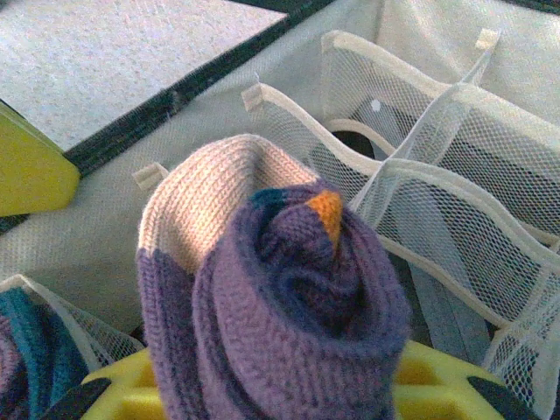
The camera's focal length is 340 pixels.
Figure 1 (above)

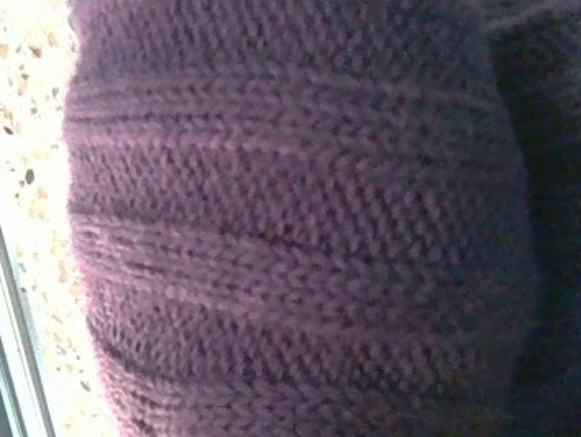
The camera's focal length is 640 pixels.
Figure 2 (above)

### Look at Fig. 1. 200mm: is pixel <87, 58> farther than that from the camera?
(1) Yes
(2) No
1

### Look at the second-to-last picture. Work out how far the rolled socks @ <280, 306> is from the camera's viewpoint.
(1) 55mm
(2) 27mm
1

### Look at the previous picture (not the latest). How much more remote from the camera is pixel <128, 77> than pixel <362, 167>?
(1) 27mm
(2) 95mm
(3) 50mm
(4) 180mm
4

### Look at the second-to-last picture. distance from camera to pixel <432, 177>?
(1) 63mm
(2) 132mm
2

